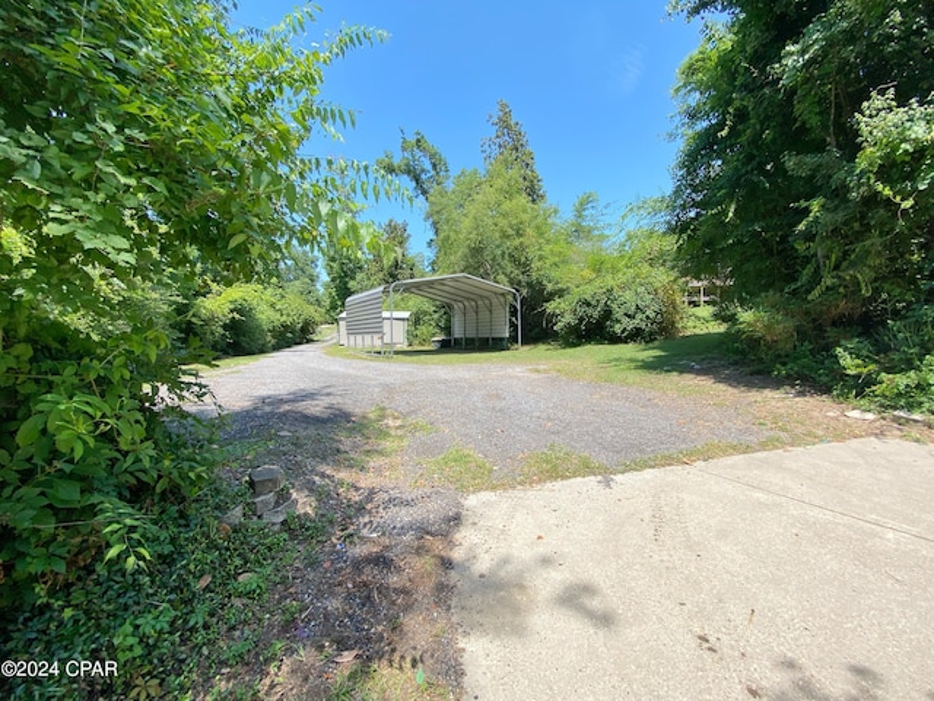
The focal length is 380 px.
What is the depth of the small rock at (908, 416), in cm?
395.1
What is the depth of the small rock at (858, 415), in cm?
419.9
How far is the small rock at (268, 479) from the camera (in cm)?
238.3
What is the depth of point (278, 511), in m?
2.291
